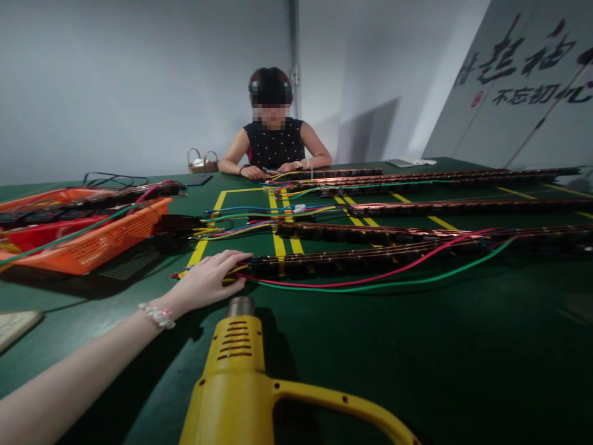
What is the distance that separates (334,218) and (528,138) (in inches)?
42.34

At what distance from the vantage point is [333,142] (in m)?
2.343

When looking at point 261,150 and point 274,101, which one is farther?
point 261,150

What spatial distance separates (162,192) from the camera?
0.497m

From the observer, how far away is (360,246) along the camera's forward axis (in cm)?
43.7

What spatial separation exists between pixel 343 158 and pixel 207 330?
2749 mm

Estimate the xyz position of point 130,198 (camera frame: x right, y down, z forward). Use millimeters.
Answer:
(-411, -79, 494)

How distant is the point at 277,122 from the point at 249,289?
1.059 meters

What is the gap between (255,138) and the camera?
1050 mm

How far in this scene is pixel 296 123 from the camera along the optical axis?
3.381 feet

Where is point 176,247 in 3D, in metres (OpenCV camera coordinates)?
(-0.255, 0.071, 0.423)

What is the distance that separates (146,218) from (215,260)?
26.3cm

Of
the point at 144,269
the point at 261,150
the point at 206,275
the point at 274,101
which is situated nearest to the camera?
the point at 206,275

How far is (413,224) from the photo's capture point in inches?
20.18

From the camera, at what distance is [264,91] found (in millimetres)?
827

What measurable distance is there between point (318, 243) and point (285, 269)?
0.128 m

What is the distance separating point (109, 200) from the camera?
19.37 inches

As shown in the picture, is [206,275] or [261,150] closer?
[206,275]

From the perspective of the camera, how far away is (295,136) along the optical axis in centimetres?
105.2

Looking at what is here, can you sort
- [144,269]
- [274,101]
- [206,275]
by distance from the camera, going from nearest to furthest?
[206,275]
[144,269]
[274,101]

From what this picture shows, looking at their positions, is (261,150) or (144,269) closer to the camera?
(144,269)

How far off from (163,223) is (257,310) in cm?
44.6

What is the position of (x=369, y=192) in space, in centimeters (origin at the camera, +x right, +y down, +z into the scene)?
(25.1, -13.7, 68.0)
